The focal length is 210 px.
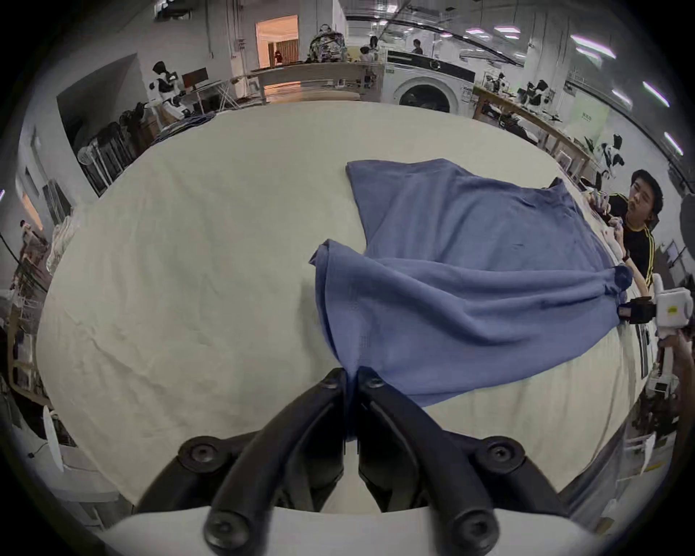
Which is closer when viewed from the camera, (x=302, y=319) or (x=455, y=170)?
(x=302, y=319)

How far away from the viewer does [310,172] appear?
291 millimetres

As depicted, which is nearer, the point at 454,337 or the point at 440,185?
the point at 454,337

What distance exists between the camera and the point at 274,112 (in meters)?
0.53

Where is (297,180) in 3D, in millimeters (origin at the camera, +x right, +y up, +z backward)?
(-75, 146, -279)

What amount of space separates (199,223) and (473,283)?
344 millimetres

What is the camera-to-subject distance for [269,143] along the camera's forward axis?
1.170 feet

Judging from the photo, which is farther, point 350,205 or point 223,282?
point 350,205

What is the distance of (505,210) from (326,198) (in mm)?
279

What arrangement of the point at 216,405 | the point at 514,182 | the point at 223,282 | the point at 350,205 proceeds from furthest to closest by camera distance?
the point at 514,182 → the point at 350,205 → the point at 223,282 → the point at 216,405

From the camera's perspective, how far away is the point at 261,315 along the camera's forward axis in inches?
6.90

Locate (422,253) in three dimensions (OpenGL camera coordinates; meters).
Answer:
(0.078, 0.026, -0.206)

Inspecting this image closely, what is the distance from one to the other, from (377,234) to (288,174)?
182 millimetres

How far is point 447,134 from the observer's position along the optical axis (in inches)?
17.84

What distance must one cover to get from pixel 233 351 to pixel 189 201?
262 mm

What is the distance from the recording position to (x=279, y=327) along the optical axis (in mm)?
172

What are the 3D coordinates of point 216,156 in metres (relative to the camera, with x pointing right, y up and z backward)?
(-0.281, 0.262, -0.333)

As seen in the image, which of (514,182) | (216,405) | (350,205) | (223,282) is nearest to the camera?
(216,405)

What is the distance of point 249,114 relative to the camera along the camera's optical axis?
1.751 ft

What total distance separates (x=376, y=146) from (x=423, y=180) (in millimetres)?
161

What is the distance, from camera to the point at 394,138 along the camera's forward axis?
1.271ft

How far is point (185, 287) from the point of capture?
182mm

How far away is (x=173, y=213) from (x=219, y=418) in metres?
0.30
